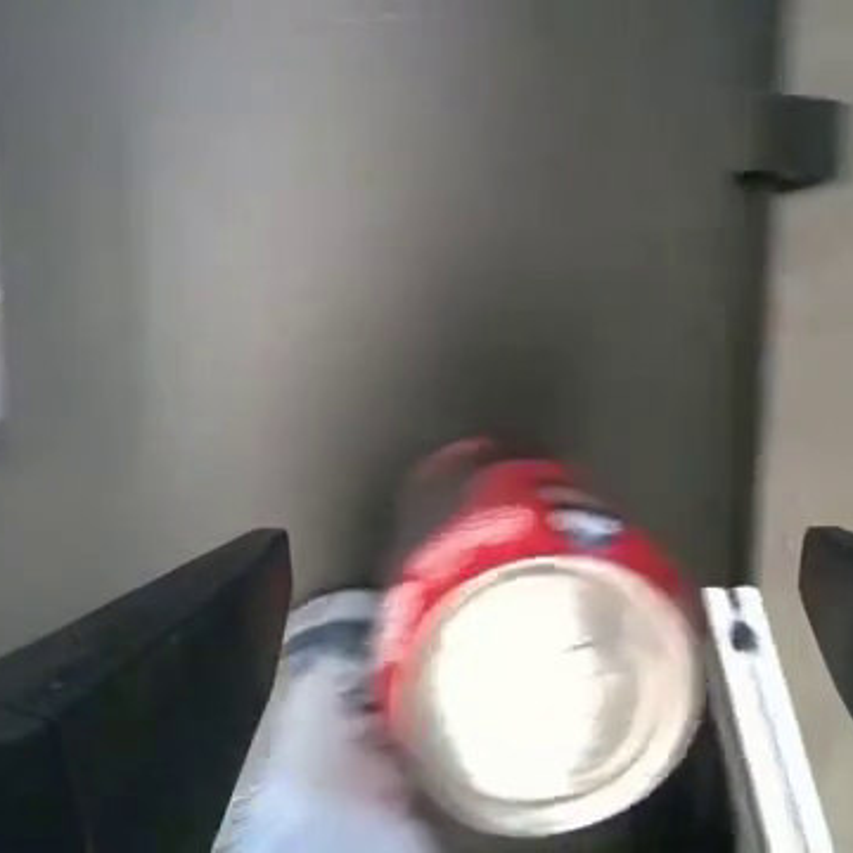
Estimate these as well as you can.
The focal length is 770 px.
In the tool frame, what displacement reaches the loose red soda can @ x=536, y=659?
Left by 1 millimetre, then down by 31 millimetres, then forward by 21 millimetres.
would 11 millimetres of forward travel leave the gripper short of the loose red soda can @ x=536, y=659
Yes.
